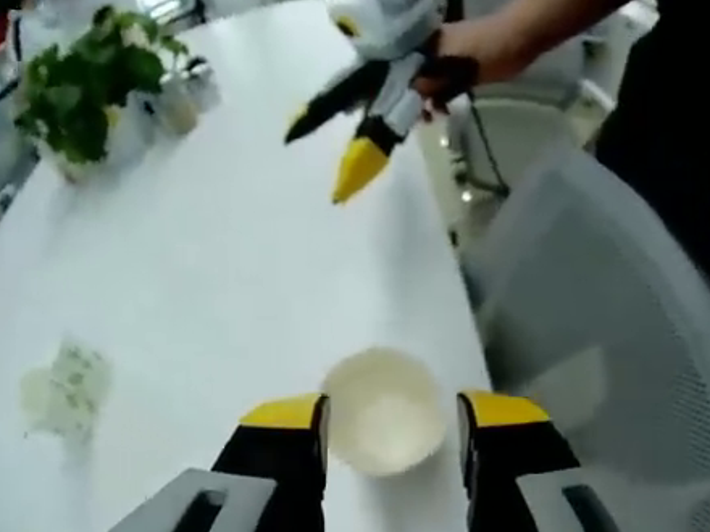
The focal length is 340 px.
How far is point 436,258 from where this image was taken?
339 mm

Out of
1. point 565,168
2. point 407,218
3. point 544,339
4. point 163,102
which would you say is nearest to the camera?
point 565,168

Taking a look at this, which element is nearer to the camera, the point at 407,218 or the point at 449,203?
the point at 407,218

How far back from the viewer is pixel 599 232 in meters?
0.186

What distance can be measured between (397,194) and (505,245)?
0.525 feet

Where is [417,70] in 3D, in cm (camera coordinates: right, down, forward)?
(4.6, -15.2, 23.3)

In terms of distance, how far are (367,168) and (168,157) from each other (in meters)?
0.489

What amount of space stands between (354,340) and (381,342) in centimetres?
2.4

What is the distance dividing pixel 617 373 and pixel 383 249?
0.250 meters

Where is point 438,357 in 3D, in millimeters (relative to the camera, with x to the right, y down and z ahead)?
(70, 79, 282)

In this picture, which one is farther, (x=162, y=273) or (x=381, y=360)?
(x=162, y=273)

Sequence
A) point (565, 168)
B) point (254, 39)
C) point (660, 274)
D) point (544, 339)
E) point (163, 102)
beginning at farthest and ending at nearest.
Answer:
point (254, 39) → point (163, 102) → point (544, 339) → point (565, 168) → point (660, 274)

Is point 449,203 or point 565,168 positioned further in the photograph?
point 449,203

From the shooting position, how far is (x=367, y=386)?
18.1cm

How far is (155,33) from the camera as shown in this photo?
421 mm

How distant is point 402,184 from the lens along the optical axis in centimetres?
40.6

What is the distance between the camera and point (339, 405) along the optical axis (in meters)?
0.177

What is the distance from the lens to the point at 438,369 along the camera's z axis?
0.275 m

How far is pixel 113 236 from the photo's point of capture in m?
0.438

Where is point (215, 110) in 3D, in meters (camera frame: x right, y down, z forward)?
(-0.294, -0.314, 0.614)

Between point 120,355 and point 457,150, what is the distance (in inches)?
39.32

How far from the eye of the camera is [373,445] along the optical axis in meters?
0.160

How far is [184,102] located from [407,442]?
657 mm
